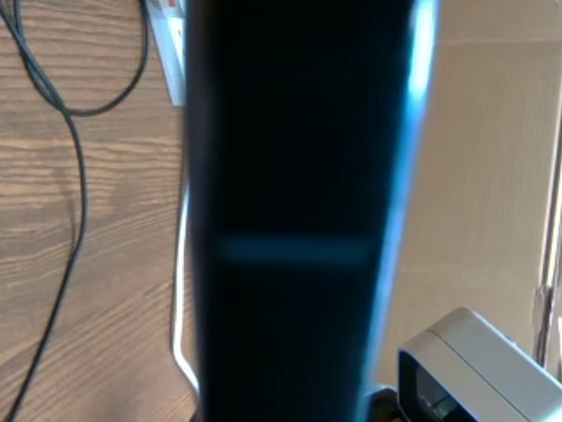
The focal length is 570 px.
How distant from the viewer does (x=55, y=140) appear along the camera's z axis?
0.466 metres

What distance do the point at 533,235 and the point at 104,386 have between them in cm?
69.3

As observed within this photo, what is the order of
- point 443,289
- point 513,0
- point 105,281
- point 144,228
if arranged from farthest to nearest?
point 443,289
point 513,0
point 144,228
point 105,281

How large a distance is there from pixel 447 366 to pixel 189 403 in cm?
64.2

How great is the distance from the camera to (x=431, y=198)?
964mm

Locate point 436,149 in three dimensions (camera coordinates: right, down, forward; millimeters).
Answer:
(252, -100, 952)

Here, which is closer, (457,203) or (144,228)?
(144,228)

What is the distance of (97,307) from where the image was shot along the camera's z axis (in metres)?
0.534

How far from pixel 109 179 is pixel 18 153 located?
0.387ft

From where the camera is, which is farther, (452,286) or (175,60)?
(452,286)

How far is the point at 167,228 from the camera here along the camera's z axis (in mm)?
648

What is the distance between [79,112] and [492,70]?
26.56 inches

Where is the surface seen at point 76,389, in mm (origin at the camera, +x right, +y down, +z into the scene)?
(-191, 167, 514)

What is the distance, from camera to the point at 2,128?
41.1 centimetres

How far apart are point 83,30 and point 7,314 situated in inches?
9.81

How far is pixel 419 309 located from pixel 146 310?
54.2 centimetres

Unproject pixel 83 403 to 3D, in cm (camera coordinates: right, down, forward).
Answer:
(-18.8, 18.3, 52.4)

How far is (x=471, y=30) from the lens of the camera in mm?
922

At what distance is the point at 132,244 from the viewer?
58.5 cm

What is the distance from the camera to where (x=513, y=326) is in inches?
37.31

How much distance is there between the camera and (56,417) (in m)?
0.490

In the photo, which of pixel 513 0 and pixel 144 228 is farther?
pixel 513 0

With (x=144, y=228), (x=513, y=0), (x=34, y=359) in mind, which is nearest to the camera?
(x=34, y=359)
